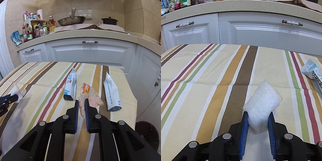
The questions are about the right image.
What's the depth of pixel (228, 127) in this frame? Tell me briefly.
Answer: Somewhere near 0.155 m.
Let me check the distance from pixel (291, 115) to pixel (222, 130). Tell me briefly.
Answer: That's roughly 0.112 m.
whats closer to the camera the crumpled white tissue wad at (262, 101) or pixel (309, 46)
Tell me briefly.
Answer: Should be the crumpled white tissue wad at (262, 101).
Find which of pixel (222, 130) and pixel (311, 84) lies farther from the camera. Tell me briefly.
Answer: It would be pixel (311, 84).
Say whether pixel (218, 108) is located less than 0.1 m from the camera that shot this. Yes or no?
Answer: no
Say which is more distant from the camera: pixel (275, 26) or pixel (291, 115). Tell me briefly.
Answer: Pixel (275, 26) is further.
